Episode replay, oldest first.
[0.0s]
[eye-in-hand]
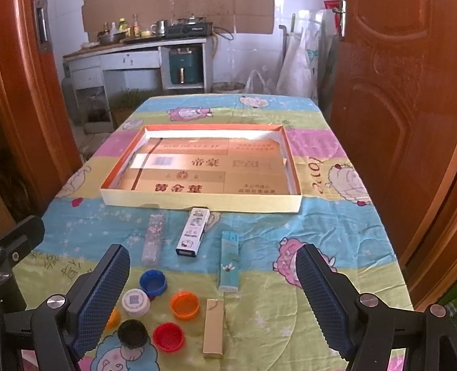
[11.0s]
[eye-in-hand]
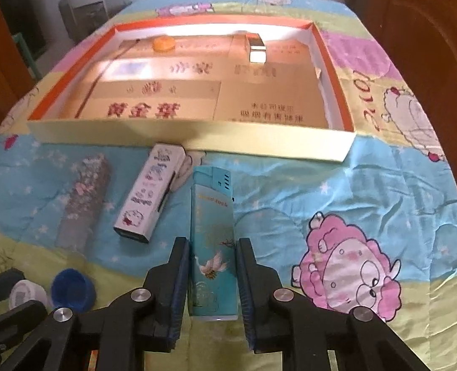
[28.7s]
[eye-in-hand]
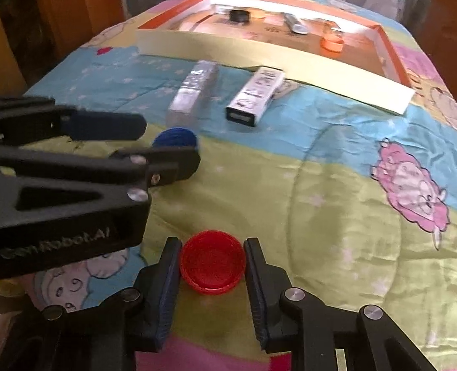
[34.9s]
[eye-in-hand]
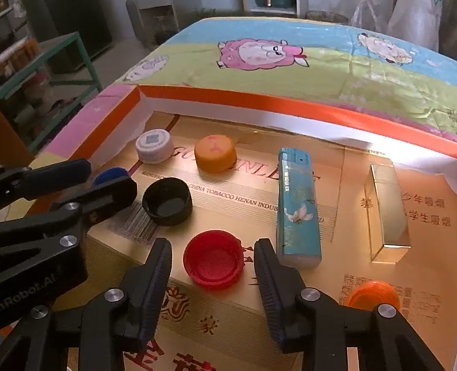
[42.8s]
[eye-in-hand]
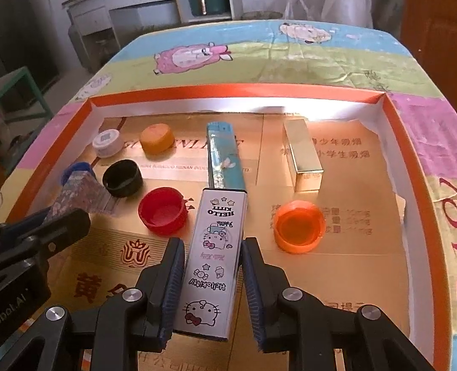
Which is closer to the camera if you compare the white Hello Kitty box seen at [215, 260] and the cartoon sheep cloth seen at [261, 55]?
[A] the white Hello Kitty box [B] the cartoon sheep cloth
A
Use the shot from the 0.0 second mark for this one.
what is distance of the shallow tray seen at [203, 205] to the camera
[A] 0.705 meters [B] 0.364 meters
B
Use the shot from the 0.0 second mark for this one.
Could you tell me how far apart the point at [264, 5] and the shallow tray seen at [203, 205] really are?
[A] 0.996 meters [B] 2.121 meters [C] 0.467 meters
B
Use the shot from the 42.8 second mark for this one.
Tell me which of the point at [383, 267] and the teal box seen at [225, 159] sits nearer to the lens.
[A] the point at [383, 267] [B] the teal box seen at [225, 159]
A
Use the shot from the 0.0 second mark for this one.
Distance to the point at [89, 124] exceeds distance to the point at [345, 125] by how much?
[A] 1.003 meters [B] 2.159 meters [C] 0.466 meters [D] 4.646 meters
A
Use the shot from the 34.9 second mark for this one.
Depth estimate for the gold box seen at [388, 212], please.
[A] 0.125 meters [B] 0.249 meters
A
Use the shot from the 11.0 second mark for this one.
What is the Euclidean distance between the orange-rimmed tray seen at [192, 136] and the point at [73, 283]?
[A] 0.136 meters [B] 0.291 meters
A
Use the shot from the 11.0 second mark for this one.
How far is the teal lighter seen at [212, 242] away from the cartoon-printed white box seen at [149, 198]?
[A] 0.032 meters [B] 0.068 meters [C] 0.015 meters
B
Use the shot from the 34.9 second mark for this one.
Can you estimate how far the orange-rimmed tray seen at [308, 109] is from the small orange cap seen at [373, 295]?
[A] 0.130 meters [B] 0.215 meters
A
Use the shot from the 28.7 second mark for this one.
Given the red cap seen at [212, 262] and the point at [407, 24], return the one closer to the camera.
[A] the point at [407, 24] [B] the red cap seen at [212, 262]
B
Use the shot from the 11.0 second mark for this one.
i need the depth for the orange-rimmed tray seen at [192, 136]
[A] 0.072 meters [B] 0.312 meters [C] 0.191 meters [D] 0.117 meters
C
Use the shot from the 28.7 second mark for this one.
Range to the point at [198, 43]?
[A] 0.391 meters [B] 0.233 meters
B
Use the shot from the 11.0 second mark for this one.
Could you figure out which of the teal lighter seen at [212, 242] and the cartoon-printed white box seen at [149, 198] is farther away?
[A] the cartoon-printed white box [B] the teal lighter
A
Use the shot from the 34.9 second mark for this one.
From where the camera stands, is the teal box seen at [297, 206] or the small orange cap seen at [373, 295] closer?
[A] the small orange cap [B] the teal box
A
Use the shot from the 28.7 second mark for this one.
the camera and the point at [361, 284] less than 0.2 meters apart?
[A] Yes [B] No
A
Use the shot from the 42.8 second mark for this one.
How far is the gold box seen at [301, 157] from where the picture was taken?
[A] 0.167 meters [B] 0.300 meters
A
